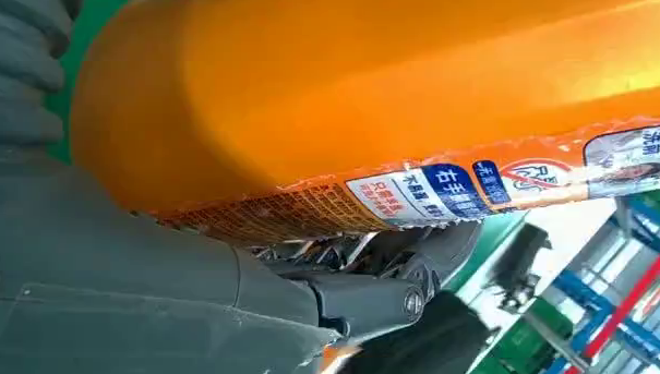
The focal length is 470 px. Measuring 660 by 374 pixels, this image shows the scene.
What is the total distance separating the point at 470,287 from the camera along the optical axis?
851 mm

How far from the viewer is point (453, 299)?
714mm

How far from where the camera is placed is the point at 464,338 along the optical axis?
667 mm

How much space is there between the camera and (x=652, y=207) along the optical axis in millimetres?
2490

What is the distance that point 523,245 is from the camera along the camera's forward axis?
0.843 meters
